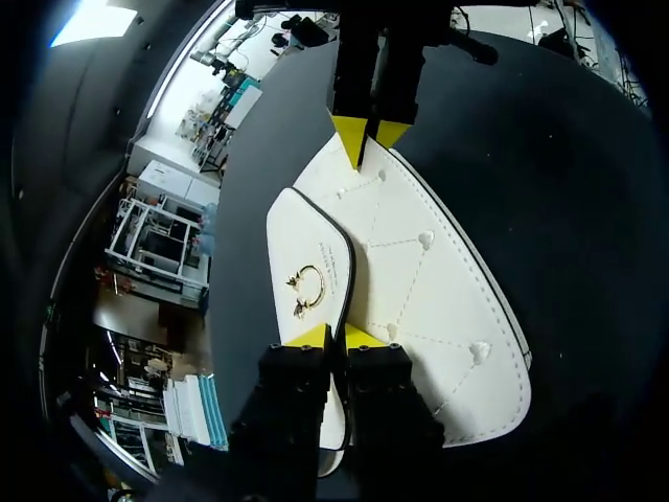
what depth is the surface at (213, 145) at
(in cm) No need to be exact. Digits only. 415
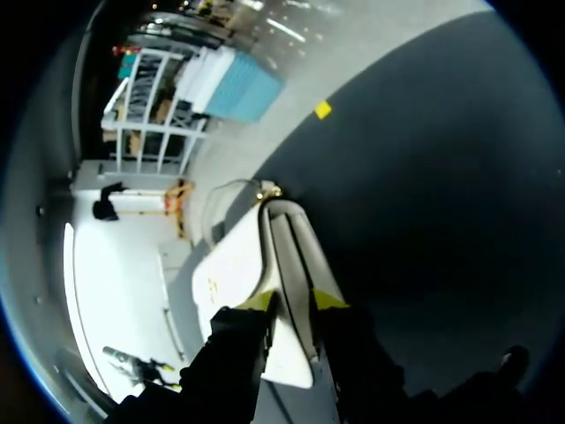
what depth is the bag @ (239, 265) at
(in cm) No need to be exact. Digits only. 13
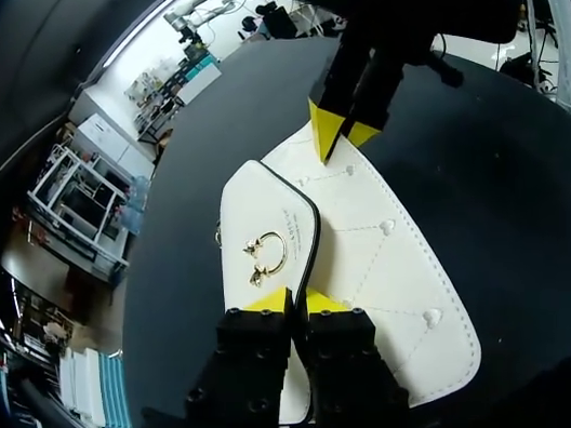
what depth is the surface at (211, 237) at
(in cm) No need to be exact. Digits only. 27
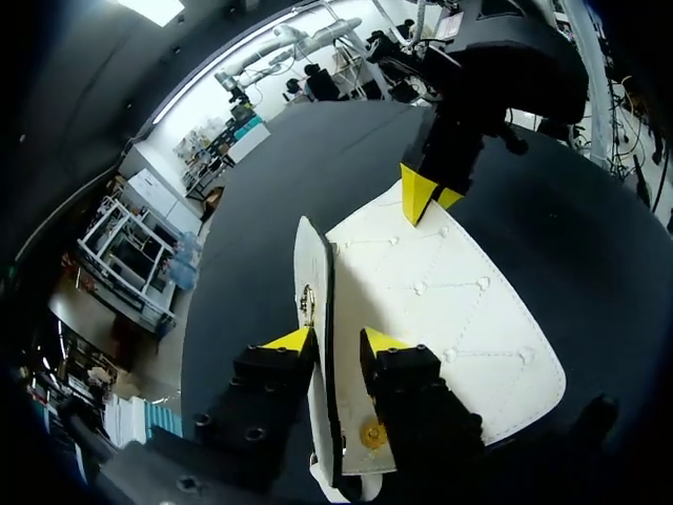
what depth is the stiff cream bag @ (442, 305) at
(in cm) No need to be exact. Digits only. 12
